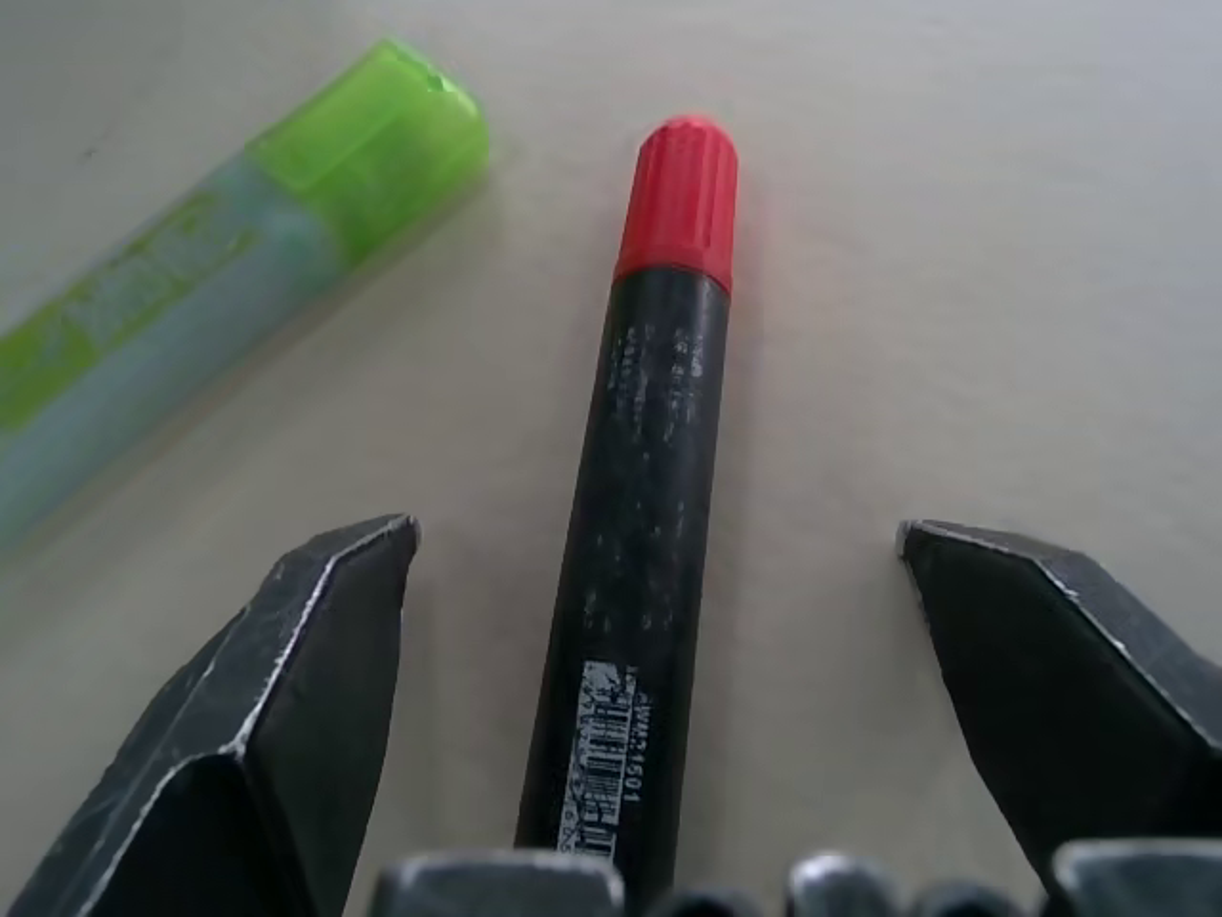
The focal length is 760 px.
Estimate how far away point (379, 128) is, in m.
0.123
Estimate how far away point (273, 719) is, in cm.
6.0
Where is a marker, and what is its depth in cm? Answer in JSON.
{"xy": [604, 772], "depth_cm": 8.0}
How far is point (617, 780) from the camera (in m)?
0.080
